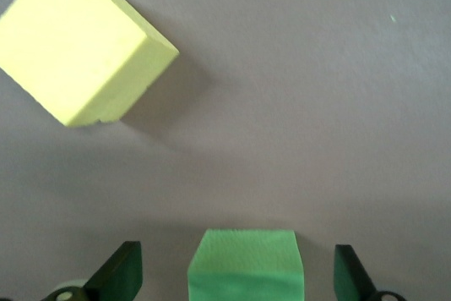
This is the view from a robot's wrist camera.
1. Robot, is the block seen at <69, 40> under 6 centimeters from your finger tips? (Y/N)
N
